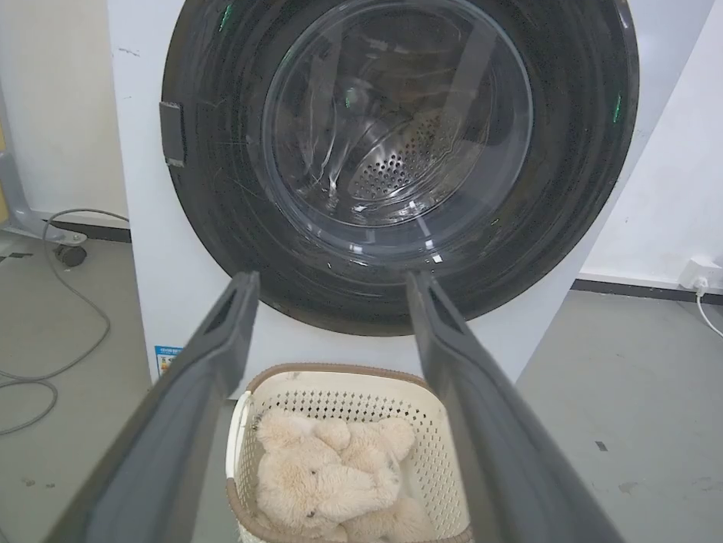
Q1. Between pixel (578, 102) and pixel (342, 331), how much farther out is the latter? Roughly is fine.
A1. 5 in

Q2. Which one is closer to the lens, pixel (553, 75) or pixel (304, 294), in this image?
A2. pixel (553, 75)

Q3. Tell me the distance from the viewpoint to pixel (637, 418). Roughly is fine.
A3. 33 in

Q4. the depth at pixel (363, 331)? Roughly is fine.
A4. 21 in

Q5. Tell me the distance from the viewpoint to pixel (89, 427). Roughly is fine.
A5. 23 in

Q6. What's the 3D distance pixel (304, 294) to pixel (363, 331)? Roughly is fine.
A6. 4 in

Q7. In the actual world, pixel (637, 418) is how far from pixel (89, 427)? Roughly is fine.
A7. 42 in

Q8. Please determine how far apart pixel (342, 331) and pixel (553, 75) are. Roughly is fine.
A8. 15 in

